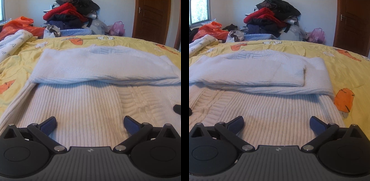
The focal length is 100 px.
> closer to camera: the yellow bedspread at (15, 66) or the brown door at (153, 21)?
The yellow bedspread
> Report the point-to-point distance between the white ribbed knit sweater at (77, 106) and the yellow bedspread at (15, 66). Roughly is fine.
Around 276 mm
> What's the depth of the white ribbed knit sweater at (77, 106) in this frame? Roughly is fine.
Around 160 mm
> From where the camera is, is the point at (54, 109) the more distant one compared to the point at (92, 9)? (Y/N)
N
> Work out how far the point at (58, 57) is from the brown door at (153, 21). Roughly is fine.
Around 2406 mm
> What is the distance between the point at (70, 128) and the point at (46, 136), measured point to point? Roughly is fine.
Around 63 mm
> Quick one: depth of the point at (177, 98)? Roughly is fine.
Around 176 mm
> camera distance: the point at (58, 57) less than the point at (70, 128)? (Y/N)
N
